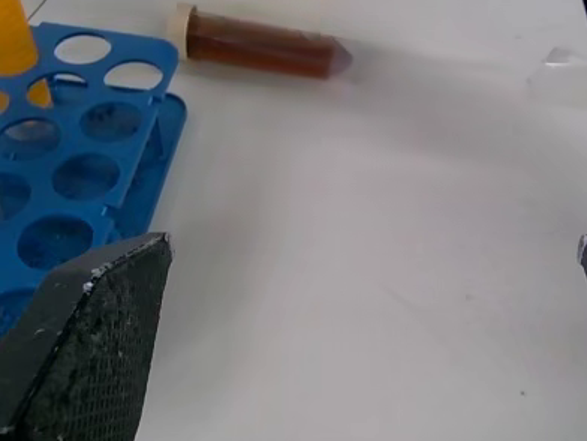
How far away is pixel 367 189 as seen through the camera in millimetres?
323

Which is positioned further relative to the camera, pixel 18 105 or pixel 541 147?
pixel 541 147

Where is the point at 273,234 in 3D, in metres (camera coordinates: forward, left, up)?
(0.298, 0.010, -0.007)

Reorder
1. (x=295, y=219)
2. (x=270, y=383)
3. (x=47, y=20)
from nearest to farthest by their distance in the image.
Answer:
1. (x=270, y=383)
2. (x=295, y=219)
3. (x=47, y=20)

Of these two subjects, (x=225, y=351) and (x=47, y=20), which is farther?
(x=47, y=20)

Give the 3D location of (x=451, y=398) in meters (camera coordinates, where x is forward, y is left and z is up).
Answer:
(0.250, -0.066, -0.075)

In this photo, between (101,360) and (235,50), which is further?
(235,50)

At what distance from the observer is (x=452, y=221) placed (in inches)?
12.33

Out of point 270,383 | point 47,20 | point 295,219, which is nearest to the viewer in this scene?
point 270,383

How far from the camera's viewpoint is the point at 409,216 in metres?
0.31

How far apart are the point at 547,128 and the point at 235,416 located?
0.870 feet

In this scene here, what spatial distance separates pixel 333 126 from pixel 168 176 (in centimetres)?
10.1

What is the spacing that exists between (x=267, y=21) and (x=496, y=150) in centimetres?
17.9

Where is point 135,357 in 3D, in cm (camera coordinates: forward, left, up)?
(8.4, 2.2, -1.9)

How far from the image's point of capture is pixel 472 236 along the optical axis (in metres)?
0.31

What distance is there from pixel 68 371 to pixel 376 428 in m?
0.19

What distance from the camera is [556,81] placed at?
0.41 m

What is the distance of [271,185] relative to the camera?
319 millimetres

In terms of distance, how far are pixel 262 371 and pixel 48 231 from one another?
0.10 m

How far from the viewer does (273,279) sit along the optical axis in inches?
11.05

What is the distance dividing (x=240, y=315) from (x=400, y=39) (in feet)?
0.81

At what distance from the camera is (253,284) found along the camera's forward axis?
279 millimetres

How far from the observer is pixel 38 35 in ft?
1.03
